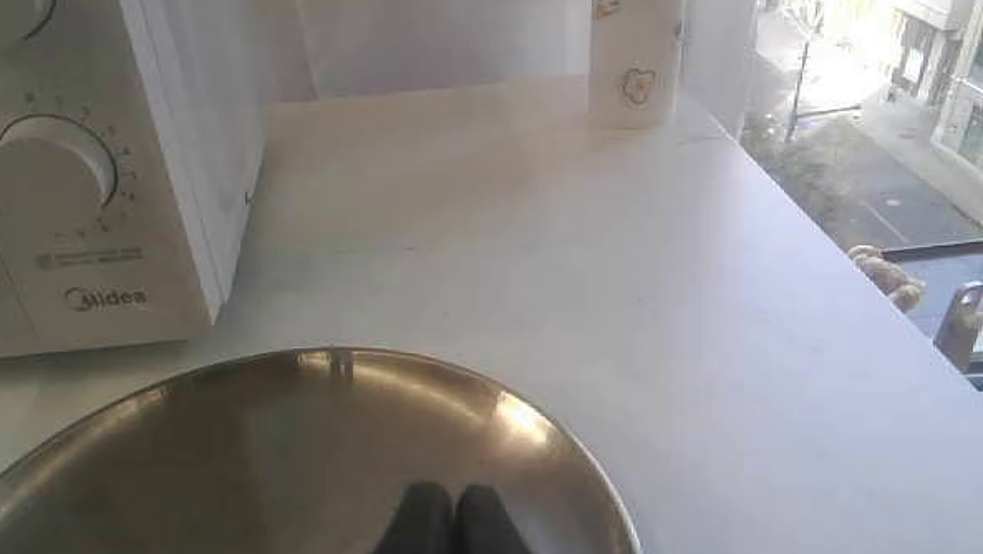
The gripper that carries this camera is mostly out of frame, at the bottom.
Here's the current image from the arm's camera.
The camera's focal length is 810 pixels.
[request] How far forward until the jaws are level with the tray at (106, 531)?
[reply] 16 cm
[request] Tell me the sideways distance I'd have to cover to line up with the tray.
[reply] 13 cm left
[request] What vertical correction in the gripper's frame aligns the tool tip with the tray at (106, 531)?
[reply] 11 cm down
